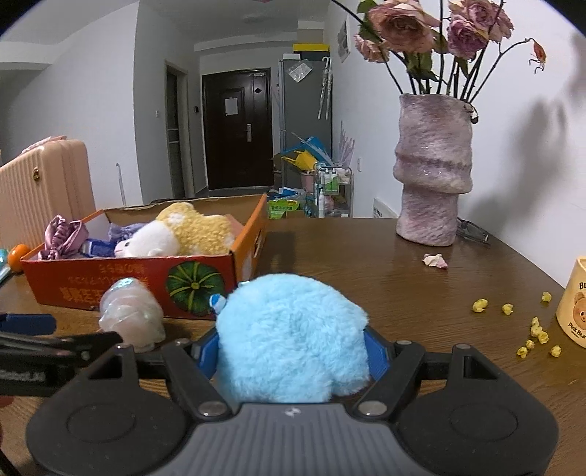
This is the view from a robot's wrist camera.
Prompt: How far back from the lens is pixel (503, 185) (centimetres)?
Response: I'd say 41 cm.

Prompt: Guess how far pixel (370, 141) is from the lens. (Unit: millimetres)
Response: 1371 mm.

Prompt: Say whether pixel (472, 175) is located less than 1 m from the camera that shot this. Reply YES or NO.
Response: YES.

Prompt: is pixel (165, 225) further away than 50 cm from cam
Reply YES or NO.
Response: NO.

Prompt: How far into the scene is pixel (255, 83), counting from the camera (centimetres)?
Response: Estimated at 376 cm.

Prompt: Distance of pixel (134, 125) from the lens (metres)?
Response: It's about 2.07 m away.

